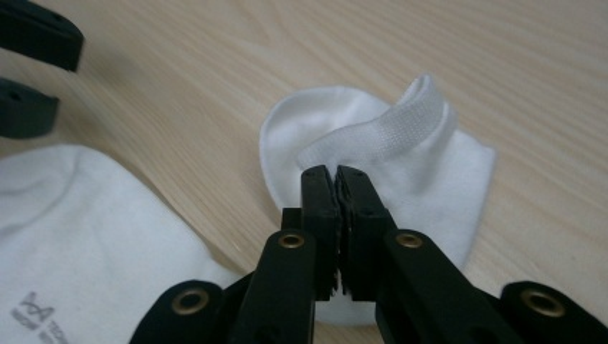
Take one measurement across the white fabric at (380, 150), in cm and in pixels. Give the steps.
True span ≈ 9.7 cm
Edge pixels: (270, 115), (486, 184)
Span in the image = √((486 − 270)² + (184 − 115)²) = 227 px
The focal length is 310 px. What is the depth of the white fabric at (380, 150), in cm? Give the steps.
Depth = focal length × true span / span in the image = 310 × 9.7 / 227 = 13.2 cm
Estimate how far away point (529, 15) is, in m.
0.194
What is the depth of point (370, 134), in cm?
11.8
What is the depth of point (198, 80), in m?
0.173
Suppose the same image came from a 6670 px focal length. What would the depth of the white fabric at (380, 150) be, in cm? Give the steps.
Depth = focal length × true span / span in the image = 6670 × 9.7 / 227 = 285.0 cm
